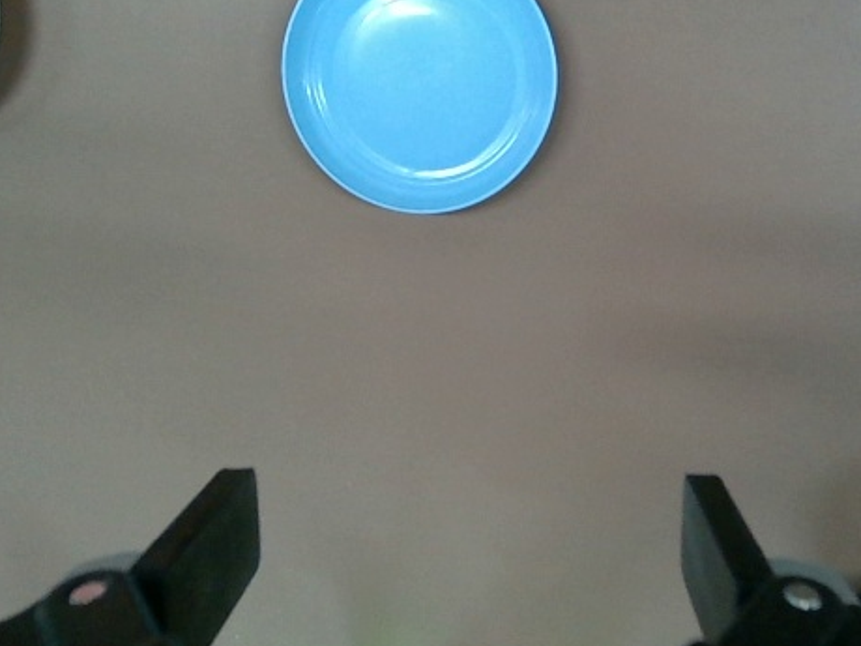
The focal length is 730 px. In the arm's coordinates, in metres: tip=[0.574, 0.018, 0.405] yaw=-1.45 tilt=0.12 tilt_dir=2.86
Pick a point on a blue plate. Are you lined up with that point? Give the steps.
Blue plate: at (418, 47)
Going straight down, the gripper lands at: (530, 187)
Offset right in the image ~ -0.081 m
Offset up in the image ~ 0.106 m
Image right, in the arm's axes = (cos(yaw), sin(yaw)) = (cos(-1.45), sin(-1.45)) = (0.121, -0.993)
Image up, in the arm's axes = (-sin(yaw), cos(yaw)) = (0.993, 0.121)
Move = offset right * image right + offset up * image up = -0.081 * (0.121, -0.993) + 0.106 * (0.993, 0.121) = (0.095, 0.093) m
New position = tip + move = (0.574, 0.018) + (0.095, 0.093) = (0.669, 0.111) m
Length of the move = sqrt(0.095**2 + 0.093**2) = 0.133 m
Lined up (within 0.02 m)? 0.133 >= 0.02, so no
